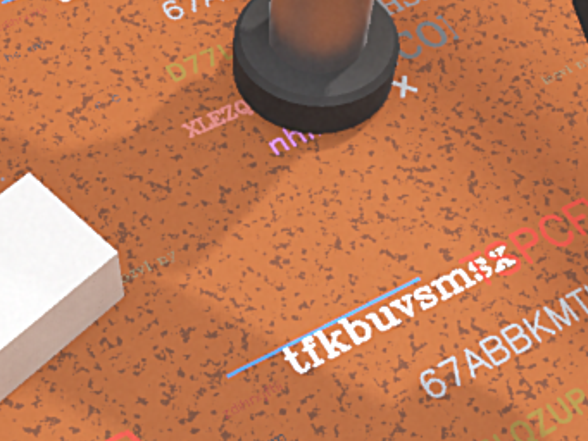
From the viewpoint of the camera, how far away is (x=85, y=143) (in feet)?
2.116

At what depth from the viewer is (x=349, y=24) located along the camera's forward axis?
60.9 cm

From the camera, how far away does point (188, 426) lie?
1.825 ft

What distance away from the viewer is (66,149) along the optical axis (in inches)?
25.29

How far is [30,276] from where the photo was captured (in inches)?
21.28

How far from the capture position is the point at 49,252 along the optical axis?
548 mm

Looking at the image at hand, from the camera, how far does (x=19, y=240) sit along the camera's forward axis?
551 mm
